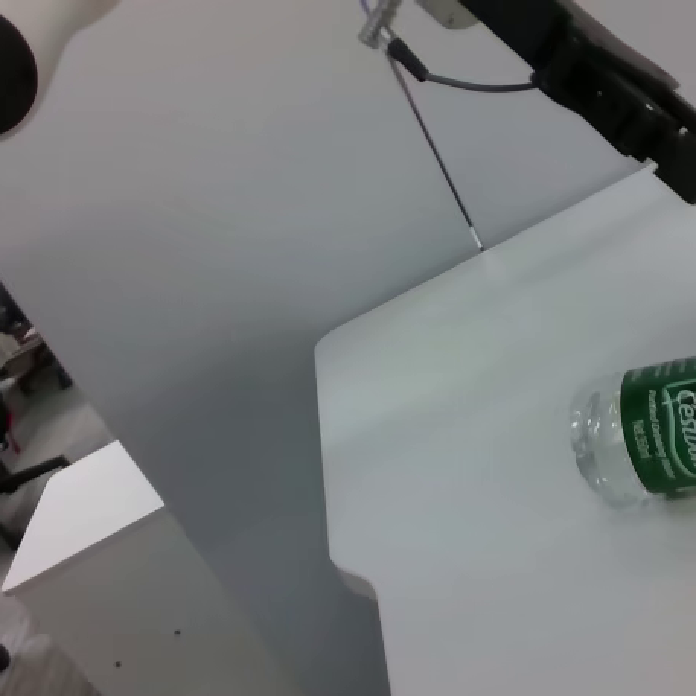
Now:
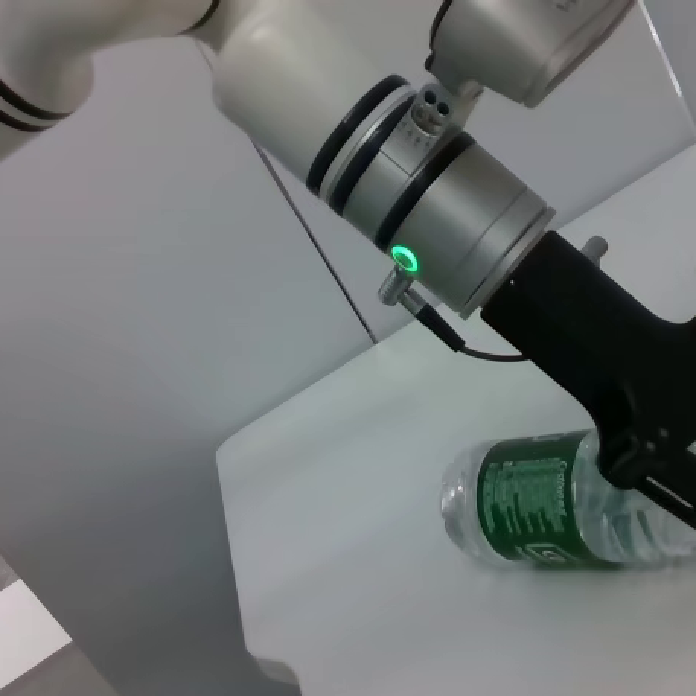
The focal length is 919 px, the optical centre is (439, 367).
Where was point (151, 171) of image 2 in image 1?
[268, 52]
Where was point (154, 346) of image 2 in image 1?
[260, 234]
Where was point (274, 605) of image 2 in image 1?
[359, 515]
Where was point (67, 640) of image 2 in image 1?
[160, 504]
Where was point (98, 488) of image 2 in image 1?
[198, 369]
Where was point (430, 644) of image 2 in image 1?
[511, 584]
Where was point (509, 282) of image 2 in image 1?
moved
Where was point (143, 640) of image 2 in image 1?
[233, 516]
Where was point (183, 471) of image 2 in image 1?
[280, 360]
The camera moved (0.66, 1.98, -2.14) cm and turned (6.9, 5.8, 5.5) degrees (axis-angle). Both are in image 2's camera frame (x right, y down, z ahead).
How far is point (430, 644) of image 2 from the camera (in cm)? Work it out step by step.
Same point in image 1: (511, 584)
Lens distortion: small
Without the rotation = (511, 584) rotated by (-6.9, -5.8, -5.5) degrees = (445, 700)
Parallax in y = 700 - 644 = 56 px
Pixels from centre = 700 - 367 = 333 px
Depth = (focal length * move down - pixels from centre * move ahead) / parallax = (919 * 1.98 - 333 * (-2.14)) / 56 = (1819.62 - (-712.62)) / 56 = 2532.24 / 56 = 45.2 cm
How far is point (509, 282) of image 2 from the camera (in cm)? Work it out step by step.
Same point in image 1: it moved, so can't triangulate
Estimated depth: about 34.4 cm
